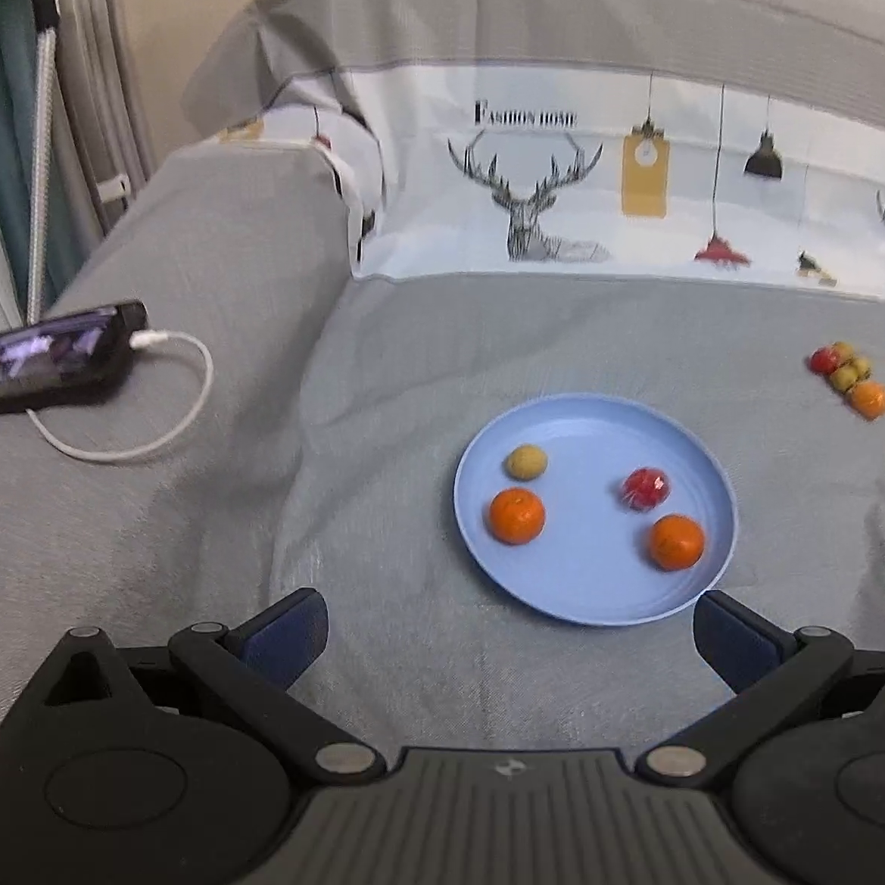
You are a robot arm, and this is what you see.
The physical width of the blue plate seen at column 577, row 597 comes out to twenty centimetres.
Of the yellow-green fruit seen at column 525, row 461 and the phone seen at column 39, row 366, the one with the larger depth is the yellow-green fruit.
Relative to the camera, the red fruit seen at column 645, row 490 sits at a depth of thirty-nine centimetres.
